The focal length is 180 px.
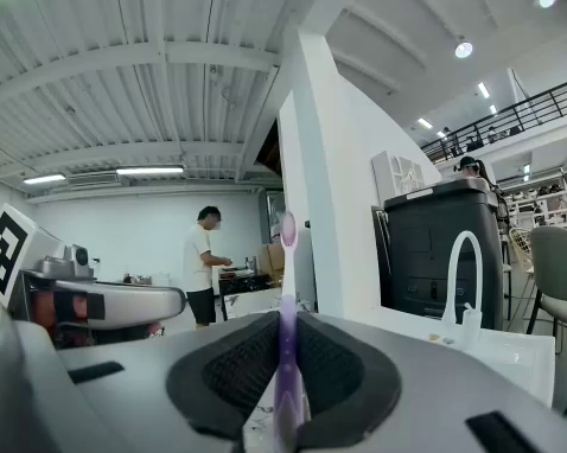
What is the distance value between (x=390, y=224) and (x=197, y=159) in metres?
3.547

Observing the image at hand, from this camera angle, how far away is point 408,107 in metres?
3.939

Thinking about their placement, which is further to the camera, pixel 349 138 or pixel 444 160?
pixel 444 160

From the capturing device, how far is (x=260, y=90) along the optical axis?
1.757 meters

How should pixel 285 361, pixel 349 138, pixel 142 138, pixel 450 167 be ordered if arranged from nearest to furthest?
pixel 285 361, pixel 349 138, pixel 142 138, pixel 450 167

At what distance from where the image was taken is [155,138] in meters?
2.413

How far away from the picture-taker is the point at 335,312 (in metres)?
0.746

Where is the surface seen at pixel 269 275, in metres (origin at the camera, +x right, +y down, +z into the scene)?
(-0.142, 0.510, 1.815)

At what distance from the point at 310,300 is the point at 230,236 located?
9.305 ft

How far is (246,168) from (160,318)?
11.966ft

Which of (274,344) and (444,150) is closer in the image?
(274,344)

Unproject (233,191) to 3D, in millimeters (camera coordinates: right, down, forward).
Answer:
(-1208, -834, 4152)

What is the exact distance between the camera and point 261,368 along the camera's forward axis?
8.5cm

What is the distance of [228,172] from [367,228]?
3.736m

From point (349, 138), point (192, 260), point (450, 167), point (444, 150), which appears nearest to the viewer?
point (349, 138)

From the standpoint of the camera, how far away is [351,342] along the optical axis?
0.219ft

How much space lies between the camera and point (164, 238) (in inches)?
140.11

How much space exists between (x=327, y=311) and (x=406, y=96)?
6.082m

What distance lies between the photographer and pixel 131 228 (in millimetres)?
3332

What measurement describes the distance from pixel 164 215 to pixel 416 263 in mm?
4427

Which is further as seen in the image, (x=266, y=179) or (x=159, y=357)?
(x=266, y=179)

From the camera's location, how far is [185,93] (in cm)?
162.9

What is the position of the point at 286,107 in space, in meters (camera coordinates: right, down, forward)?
(0.029, -1.381, 1.838)
